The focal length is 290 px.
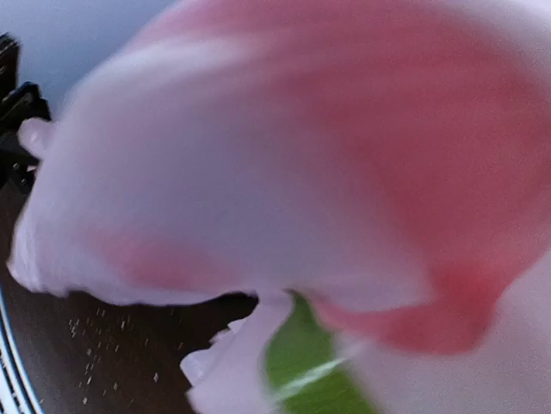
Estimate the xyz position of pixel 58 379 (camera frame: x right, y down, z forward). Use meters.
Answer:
(-0.332, 0.261, 0.296)

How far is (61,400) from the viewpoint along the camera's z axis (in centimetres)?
27.3

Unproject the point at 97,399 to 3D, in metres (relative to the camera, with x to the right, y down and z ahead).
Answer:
(-0.268, 0.286, 0.305)

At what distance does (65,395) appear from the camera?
0.926 feet

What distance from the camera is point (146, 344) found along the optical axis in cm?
42.0

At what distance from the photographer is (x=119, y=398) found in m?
0.323

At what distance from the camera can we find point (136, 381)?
359mm

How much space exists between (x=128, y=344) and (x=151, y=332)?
0.162ft

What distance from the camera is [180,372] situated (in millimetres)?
407

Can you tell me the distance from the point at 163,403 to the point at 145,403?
0.028m

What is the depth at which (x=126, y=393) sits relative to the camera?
1.099ft

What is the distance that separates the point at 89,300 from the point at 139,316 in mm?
98

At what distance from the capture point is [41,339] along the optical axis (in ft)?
1.075

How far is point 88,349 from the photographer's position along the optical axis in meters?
0.360

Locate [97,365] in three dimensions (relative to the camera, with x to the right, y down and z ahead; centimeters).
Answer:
(-28.6, 25.1, 34.9)
